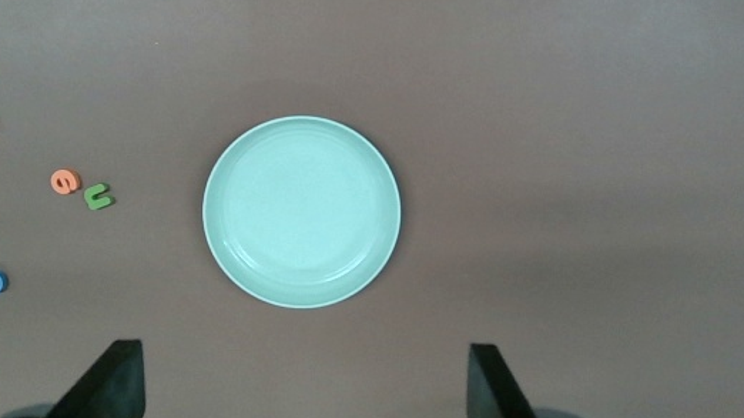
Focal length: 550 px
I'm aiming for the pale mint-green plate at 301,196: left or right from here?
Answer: left
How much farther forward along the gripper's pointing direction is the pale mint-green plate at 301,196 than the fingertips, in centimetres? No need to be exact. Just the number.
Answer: 41
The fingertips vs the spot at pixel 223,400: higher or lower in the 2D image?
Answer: higher
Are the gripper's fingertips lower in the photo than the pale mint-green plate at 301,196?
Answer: yes
